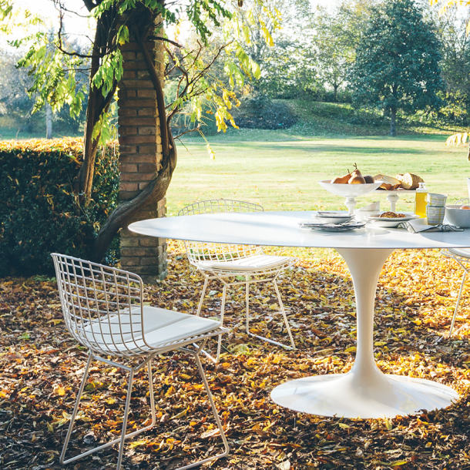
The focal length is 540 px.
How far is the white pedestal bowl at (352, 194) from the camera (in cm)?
218.8
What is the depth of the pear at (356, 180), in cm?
218.6
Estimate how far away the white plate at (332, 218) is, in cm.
218.0
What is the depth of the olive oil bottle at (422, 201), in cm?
245.7
